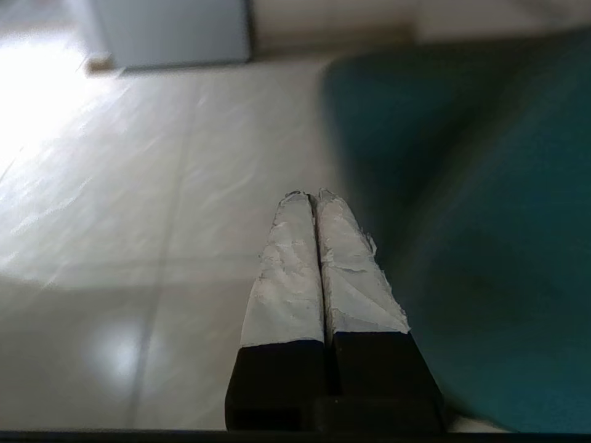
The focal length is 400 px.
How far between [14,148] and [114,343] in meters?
0.916

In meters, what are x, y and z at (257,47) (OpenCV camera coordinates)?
(-0.172, -0.788, 1.802)

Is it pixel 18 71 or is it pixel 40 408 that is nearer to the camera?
pixel 40 408

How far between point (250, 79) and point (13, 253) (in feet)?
3.552

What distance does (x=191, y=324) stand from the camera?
86.3 cm

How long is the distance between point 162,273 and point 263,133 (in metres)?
0.638

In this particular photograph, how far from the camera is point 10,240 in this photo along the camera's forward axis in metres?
1.024

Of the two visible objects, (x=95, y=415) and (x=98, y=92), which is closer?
(x=95, y=415)

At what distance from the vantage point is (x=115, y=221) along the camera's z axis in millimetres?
1079

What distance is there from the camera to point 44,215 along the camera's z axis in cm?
109.3

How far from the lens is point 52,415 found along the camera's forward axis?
0.721 meters

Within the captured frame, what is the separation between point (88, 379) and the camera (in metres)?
0.770

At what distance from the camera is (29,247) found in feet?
3.308

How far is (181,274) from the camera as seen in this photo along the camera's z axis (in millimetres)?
955

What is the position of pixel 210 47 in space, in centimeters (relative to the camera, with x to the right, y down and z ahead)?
(-36.4, -74.1, 168.9)

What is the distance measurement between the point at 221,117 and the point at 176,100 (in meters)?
0.230

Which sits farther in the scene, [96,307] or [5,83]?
[5,83]

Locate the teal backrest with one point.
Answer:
[527,245]
